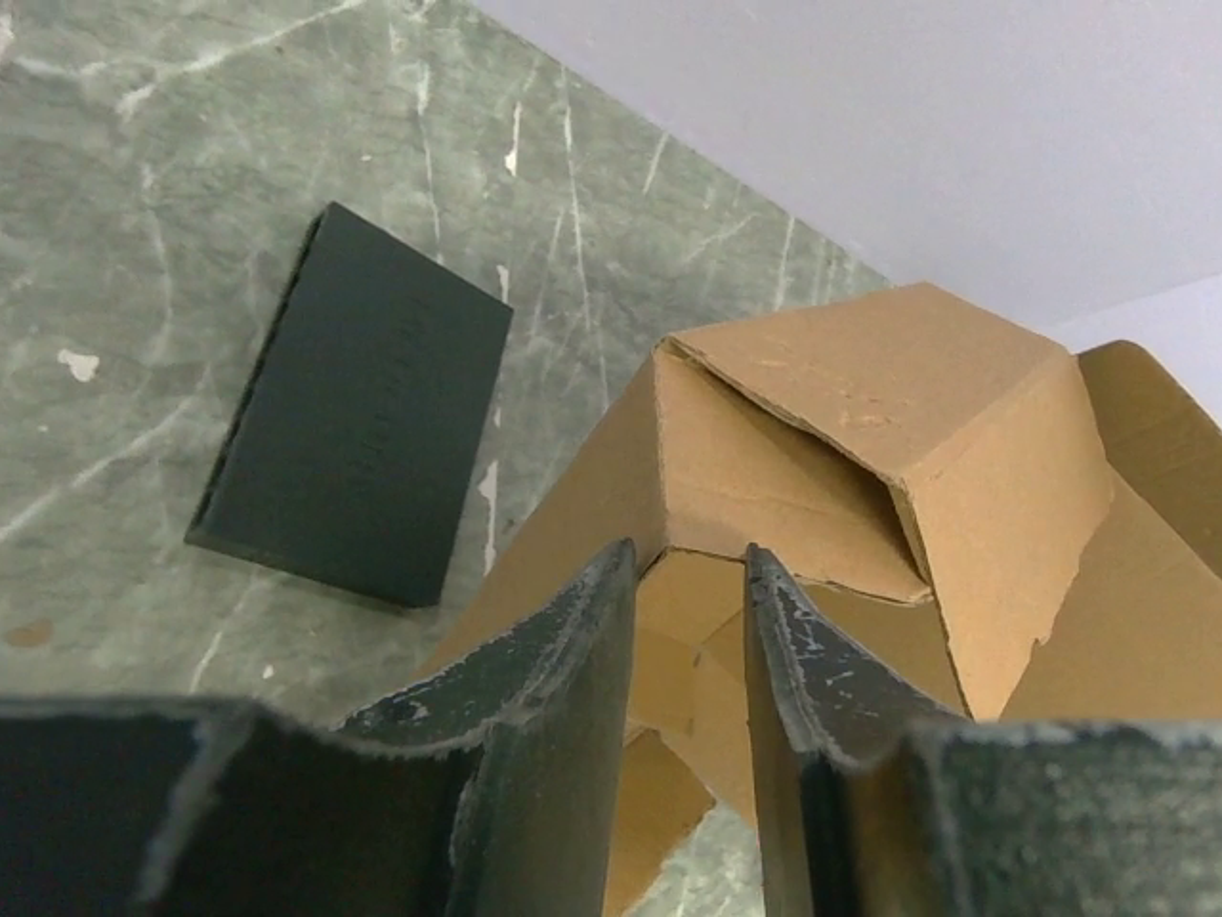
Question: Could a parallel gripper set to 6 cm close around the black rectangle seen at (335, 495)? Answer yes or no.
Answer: no

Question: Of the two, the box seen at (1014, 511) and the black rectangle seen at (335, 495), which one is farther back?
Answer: the black rectangle

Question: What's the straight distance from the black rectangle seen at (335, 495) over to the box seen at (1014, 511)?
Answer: 26.7 cm

